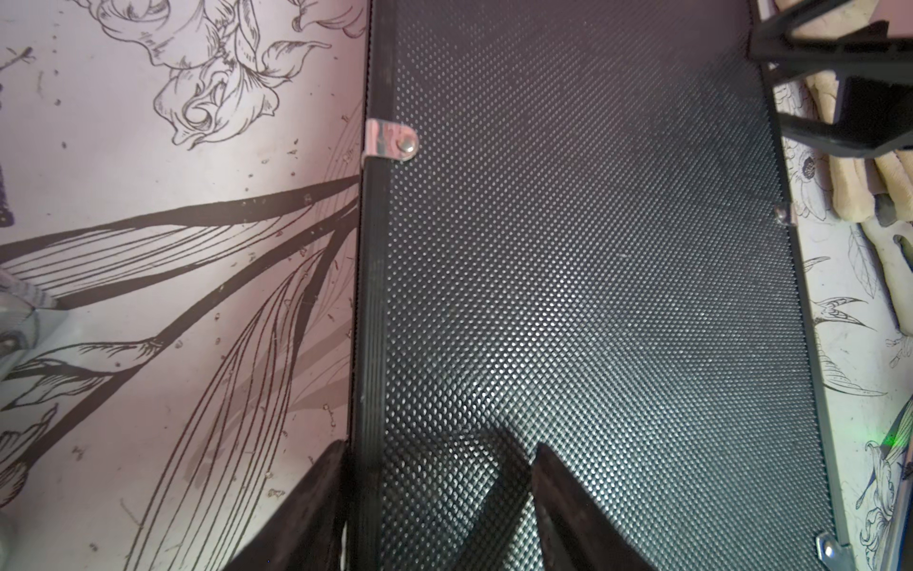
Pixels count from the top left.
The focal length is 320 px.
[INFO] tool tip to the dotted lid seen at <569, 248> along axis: 1.7 inches
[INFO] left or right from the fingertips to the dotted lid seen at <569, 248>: right
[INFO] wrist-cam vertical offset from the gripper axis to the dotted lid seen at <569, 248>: up: 1.8 inches
